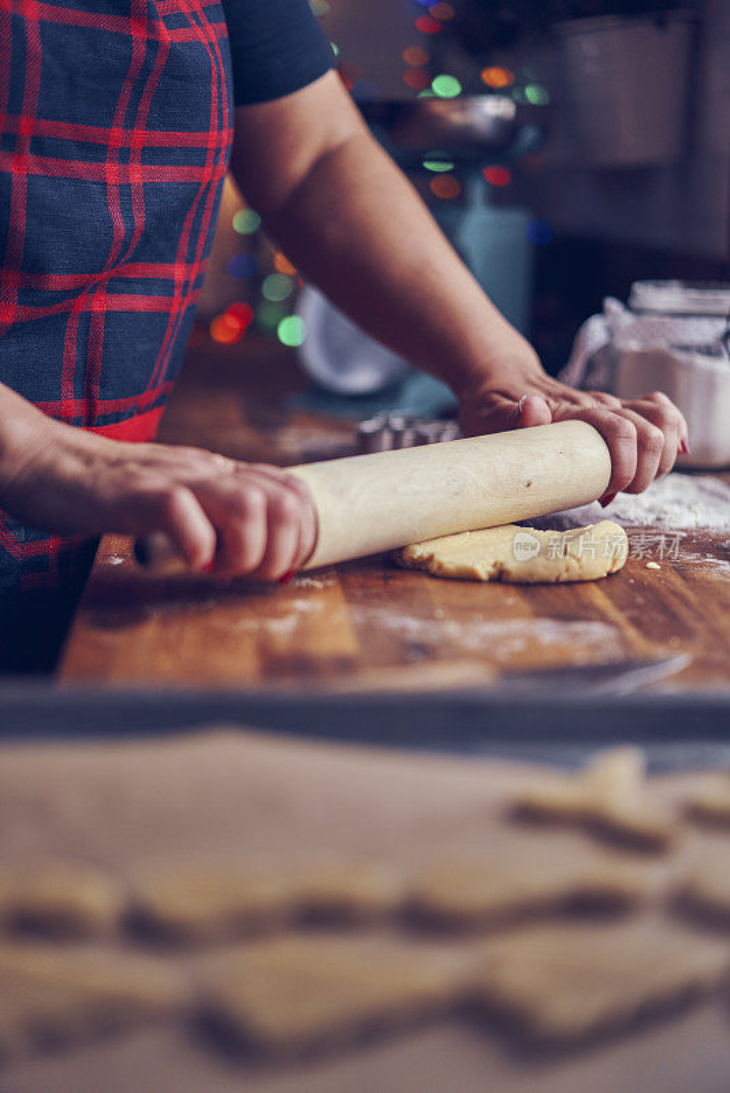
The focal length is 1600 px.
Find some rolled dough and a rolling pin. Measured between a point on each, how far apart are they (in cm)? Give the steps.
Rolled dough: at (524, 554), depth ≈ 112.2 cm
Rolling pin: at (439, 491), depth ≈ 110.9 cm
Difference in the image plane ≈ 7.4 cm
Depth difference = 112.2 - 110.9 = 1.3 cm
Straight-line distance = √(difference in the image plane² + depth difference²) = √(7.4² + 1.3²) = 7.5 cm
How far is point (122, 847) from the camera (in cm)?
82.2
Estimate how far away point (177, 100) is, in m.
1.23
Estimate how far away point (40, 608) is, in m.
1.22
